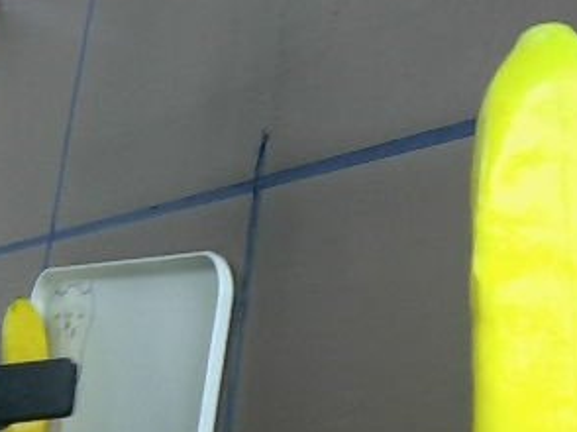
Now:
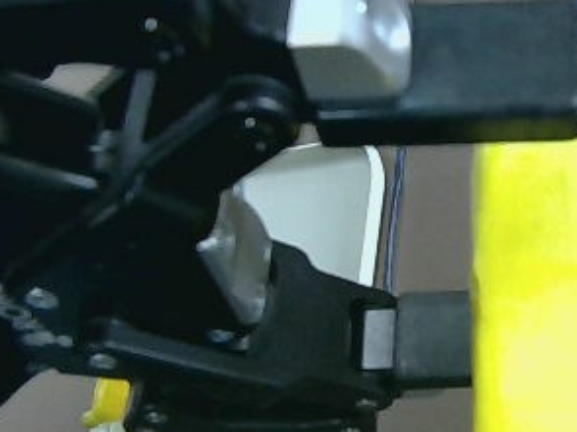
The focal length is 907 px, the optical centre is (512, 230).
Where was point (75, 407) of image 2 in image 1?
out of view
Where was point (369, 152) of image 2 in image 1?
[218, 263]
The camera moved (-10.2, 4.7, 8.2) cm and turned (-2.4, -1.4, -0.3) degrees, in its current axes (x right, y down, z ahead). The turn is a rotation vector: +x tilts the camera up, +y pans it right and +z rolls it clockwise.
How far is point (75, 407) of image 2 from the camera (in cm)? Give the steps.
Match in image 1: out of view, so can't triangulate
Depth ≈ 85.6 cm
